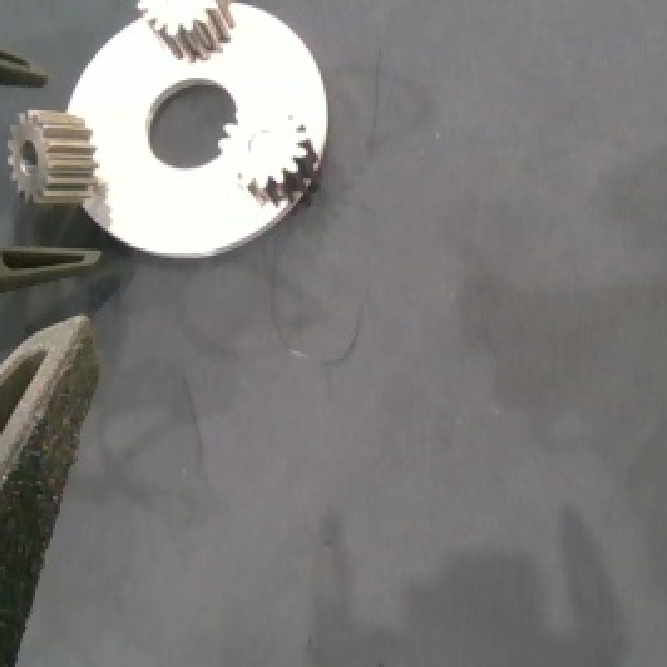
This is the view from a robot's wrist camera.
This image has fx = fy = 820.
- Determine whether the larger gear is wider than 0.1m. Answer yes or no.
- No.
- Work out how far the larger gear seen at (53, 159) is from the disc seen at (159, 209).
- 0.053m.
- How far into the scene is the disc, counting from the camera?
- 0.401m.
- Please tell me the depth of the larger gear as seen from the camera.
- 0.378m.
